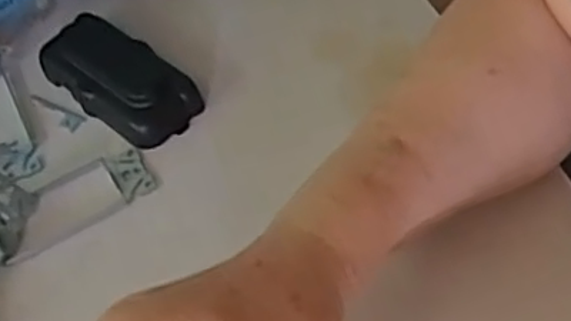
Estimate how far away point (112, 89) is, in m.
0.466
